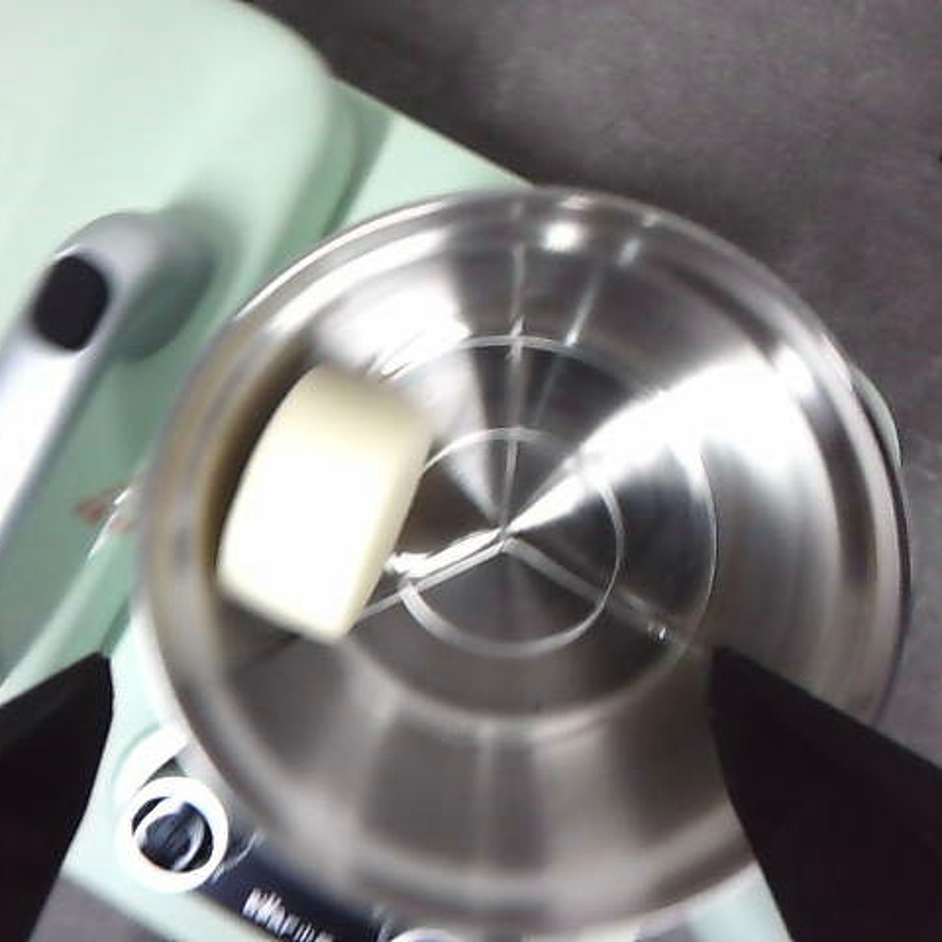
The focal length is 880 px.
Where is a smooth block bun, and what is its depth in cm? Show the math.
Location: (320, 503)
Endpoints: (269, 617), (376, 381)
Size in pixels = √((376 − 269)² + (617 − 381)²) = 259 px
Physical size ≈ 6.0 cm
Depth = focal length × physical size / size in pixels = 880 × 6.0 / 259 = 20.4 cm
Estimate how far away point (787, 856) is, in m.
0.101
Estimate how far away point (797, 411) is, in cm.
16.8
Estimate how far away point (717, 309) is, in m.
0.173
